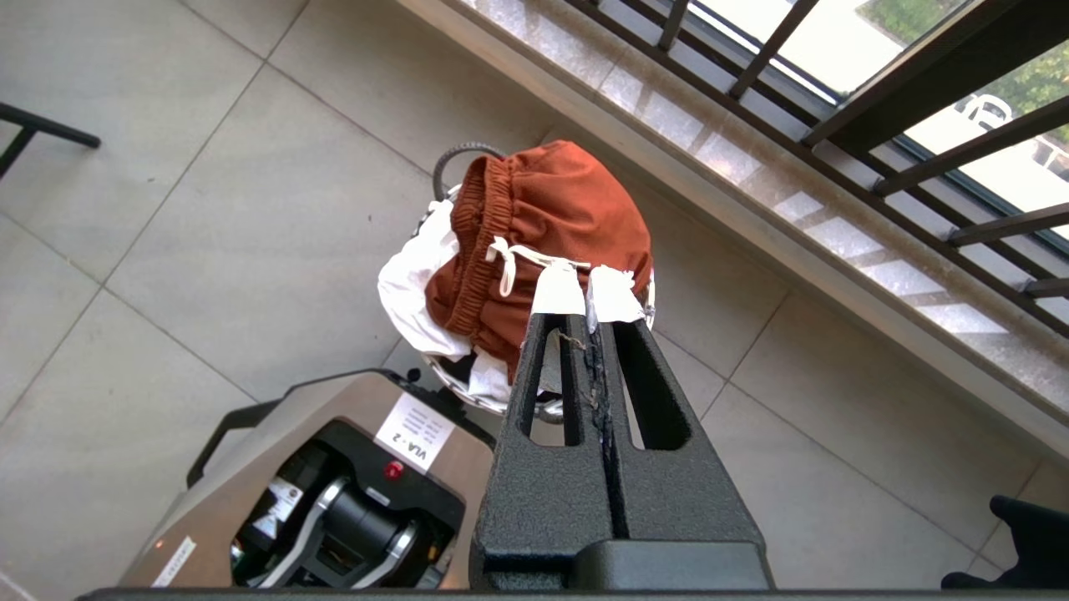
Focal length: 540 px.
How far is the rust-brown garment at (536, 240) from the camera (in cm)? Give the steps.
True size ≈ 32.0 cm
Edge pixels: (430, 314), (620, 183)
Size in pixels = √((620 − 430)² + (314 − 183)²) = 231 px
Distance = focal length × true size / size in pixels = 540 × 32.0 / 231 = 74.8 cm
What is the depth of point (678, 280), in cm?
116.3
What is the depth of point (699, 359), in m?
1.148
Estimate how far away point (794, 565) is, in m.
1.109
